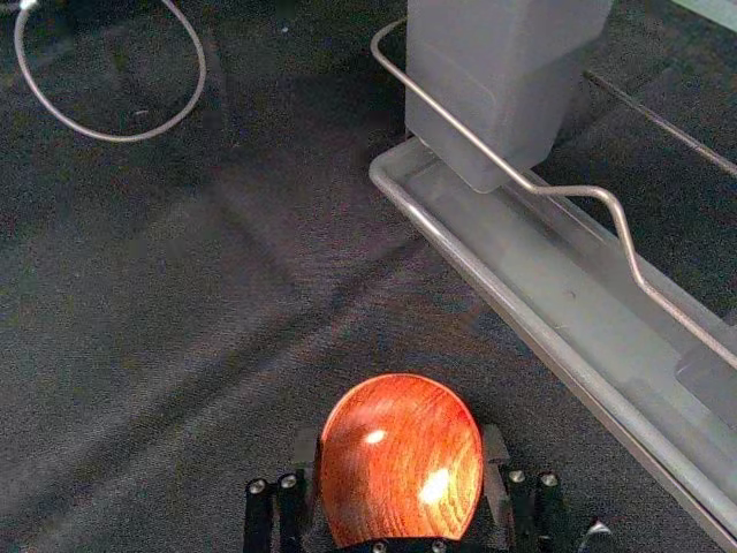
Verify: the spot at (x=379, y=335) has smaller depth from the camera than the spot at (x=319, y=101). -> yes
Verify: the spot at (x=578, y=225) has smaller depth from the camera than the spot at (x=93, y=195). -> yes
What's the distance to the spot at (x=438, y=311) from the camera position (centimeters)? Round it. Digits only. -> 23
Distance of the spot at (x=197, y=392) from the lens (centimeters)? Round it. Digits only. -> 22
For this image, determine the depth of the spot at (x=389, y=290). I need it in centimeters. Round it. Digits only. -> 24
Not the pixel distance, the real one: how far is the spot at (x=319, y=101) from the spot at (x=379, y=335) (centimeters)? Round it. Digits only. -> 17
